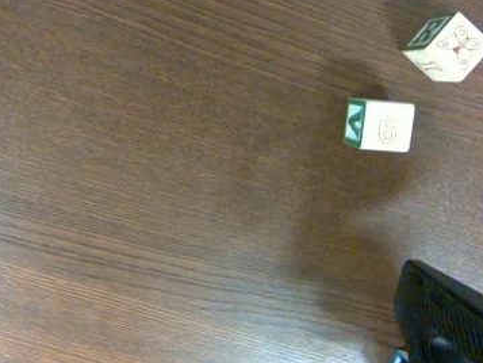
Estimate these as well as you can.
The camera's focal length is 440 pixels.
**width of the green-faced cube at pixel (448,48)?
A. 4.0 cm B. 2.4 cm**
A

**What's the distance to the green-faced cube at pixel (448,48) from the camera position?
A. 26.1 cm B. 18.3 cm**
A

